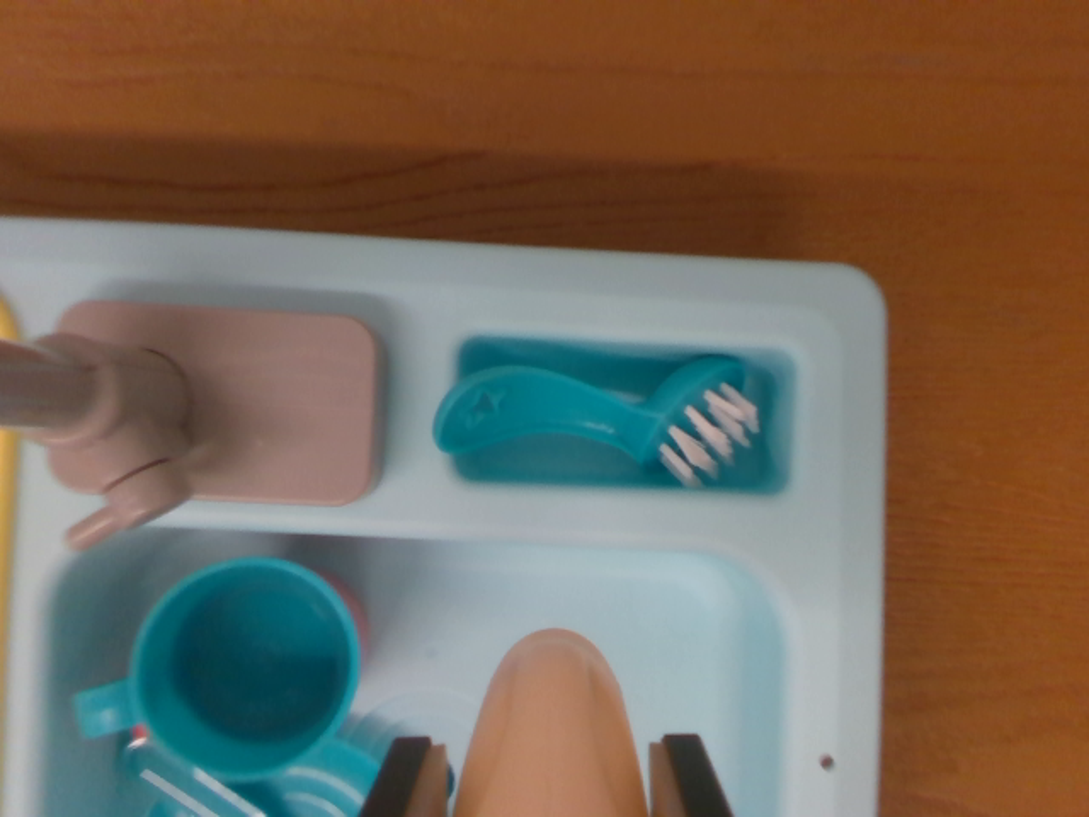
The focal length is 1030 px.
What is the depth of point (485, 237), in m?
0.38
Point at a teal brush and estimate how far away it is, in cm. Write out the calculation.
Pixel: (689, 426)
Opposite edges: (434, 434), (757, 418)
Size in the image = √((757 − 434)² + (434 − 418)²) = 323 px
Real size ≈ 9.2 cm
Distance = focal length × real size / size in the image = 1030 × 9.2 / 323 = 29.3 cm
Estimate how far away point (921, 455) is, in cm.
37.8
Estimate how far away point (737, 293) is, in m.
0.28
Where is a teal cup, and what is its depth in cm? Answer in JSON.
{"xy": [240, 685], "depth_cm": 31.8}
